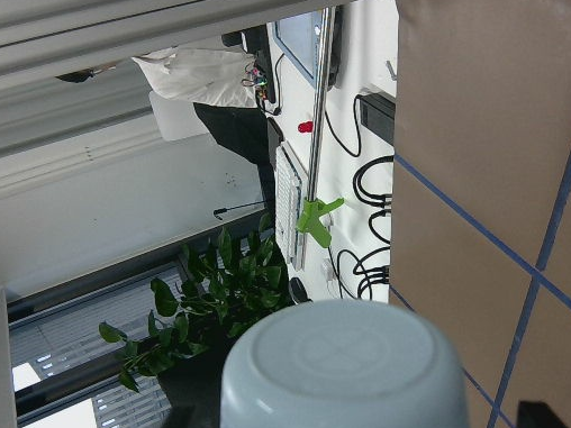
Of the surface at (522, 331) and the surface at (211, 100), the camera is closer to the surface at (522, 331).
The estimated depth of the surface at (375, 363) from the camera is 4.5 inches.
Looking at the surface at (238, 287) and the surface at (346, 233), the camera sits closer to the surface at (346, 233).
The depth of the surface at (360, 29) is 29.8 inches.
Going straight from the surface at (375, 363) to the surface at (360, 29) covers 28.1 inches.
